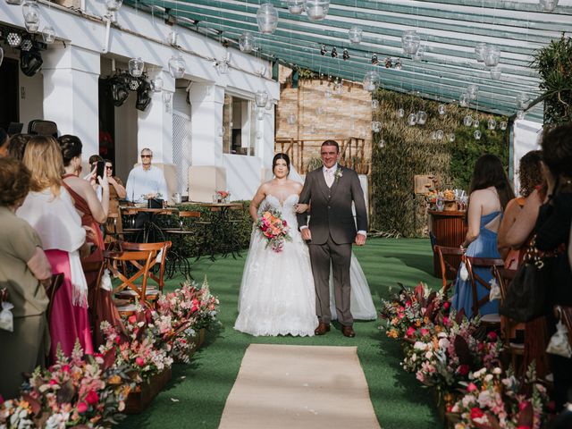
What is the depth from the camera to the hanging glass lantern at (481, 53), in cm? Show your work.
Edges: (481, 42), (478, 62)
Physical span across the view ≈ 23.0 cm
Span in the image = sqrt((481 - 478)^2 + (62 - 42)^2) = 20 px
Focal length ≈ 660 px
Distance = focal length * physical span / span in the image = 660 * 23.0 / 20 = 759.0 cm
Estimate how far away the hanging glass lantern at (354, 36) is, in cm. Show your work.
Edges: (355, 26), (356, 44)
Physical span across the view ≈ 23.3 cm
Span in the image = sqrt((356 - 355)^2 + (44 - 26)^2) = 18 px
Distance = focal length * physical span / span in the image = 660 * 23.3 / 18 = 854.3 cm
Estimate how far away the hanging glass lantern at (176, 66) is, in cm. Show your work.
Edges: (177, 54), (177, 78)
Physical span across the view ≈ 37.6 cm
Span in the image = 78 - 54 = 24 px
Distance = focal length * physical span / span in the image = 660 * 37.6 / 24 = 1034.0 cm
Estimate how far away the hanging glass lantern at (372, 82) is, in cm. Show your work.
Edges: (371, 70), (371, 92)
Physical span across the view ≈ 38.6 cm
Span in the image = 92 - 70 = 22 px
Distance = focal length * physical span / span in the image = 660 * 38.6 / 22 = 1158.0 cm
